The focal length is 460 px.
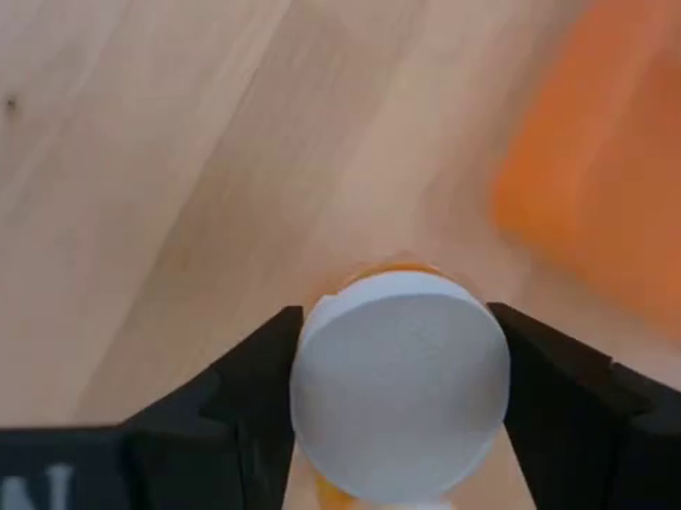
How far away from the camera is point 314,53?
6.34 inches

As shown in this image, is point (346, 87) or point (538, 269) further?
point (538, 269)

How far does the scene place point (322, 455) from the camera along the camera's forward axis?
8.5 cm

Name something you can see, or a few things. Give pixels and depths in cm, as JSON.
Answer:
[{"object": "white cap", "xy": [400, 371], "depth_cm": 8.3}]

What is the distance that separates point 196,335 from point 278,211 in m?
0.051

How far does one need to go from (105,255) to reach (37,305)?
0.025 metres

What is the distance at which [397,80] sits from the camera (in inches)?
6.64

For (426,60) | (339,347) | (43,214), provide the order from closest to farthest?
(339,347), (43,214), (426,60)

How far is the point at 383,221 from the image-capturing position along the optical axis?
171mm

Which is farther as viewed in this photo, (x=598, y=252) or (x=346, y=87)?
(x=598, y=252)

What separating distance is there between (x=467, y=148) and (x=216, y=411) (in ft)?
0.487

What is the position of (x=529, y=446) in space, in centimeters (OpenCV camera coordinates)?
(3.5, 3.6, 8.4)

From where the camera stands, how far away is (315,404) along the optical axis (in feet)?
0.276

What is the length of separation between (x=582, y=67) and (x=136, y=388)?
0.699 feet

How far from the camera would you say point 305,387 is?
3.32 inches

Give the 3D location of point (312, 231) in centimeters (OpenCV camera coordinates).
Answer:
(-1.0, -0.8, 16.4)

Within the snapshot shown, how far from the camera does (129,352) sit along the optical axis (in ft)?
0.499

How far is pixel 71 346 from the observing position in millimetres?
148
